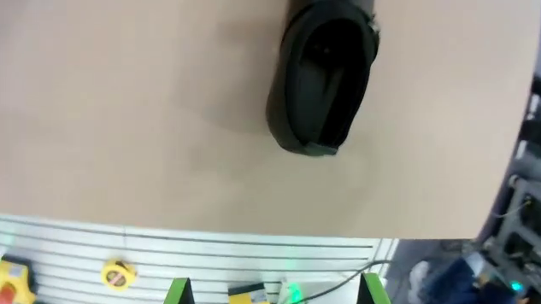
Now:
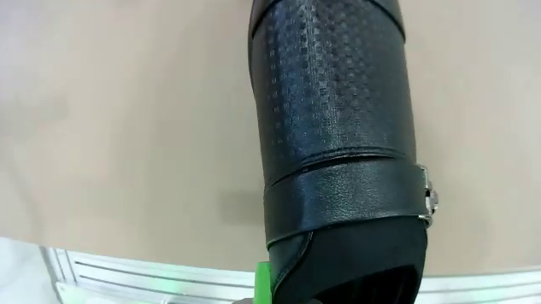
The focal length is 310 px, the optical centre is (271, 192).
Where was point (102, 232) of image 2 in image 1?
out of view
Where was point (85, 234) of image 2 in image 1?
out of view
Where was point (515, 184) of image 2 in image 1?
[182, 155]
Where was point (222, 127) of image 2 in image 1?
out of view
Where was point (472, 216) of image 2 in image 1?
[143, 181]
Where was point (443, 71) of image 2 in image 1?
[100, 71]
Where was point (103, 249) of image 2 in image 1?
out of view
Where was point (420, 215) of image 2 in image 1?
on the gripper
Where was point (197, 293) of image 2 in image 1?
[19, 245]
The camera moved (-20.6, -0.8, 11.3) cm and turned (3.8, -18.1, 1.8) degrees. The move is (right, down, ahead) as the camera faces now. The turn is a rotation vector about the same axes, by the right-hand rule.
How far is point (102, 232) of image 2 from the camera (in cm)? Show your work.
In image 1: out of view, so can't triangulate
Depth by eye ≈ 26.2 cm
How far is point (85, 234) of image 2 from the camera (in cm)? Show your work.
In image 1: out of view, so can't triangulate
Depth by eye ≈ 26.5 cm
